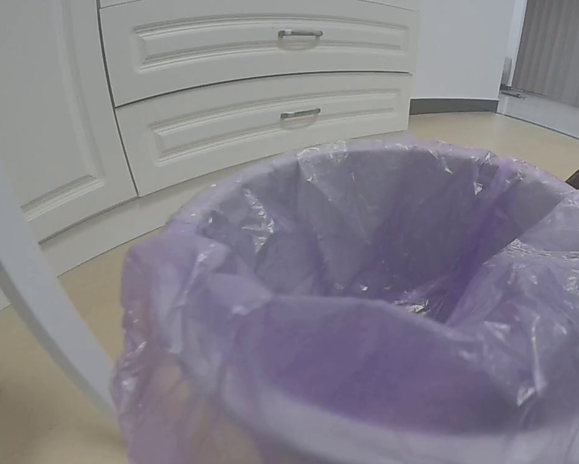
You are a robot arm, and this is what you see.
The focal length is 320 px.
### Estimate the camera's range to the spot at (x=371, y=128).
Roughly 933 mm from the viewpoint.

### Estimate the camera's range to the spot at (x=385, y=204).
Roughly 226 mm from the viewpoint.

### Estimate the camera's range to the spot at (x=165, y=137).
Roughly 669 mm from the viewpoint.

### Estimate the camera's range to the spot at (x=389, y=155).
Roughly 222 mm from the viewpoint.

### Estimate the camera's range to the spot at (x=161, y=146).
Roughly 672 mm from the viewpoint.

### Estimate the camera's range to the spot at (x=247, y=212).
Roughly 204 mm from the viewpoint.

